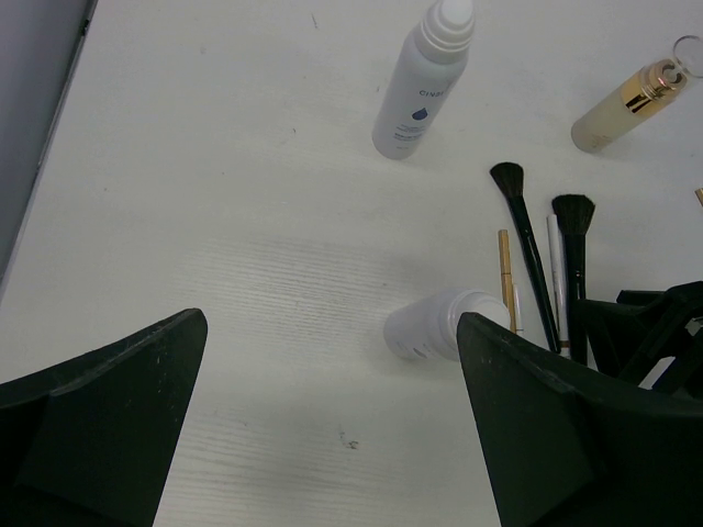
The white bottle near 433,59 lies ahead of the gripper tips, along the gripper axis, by 18.1 centimeters.
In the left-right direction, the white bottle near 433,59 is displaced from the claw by 5.7 centimeters right.
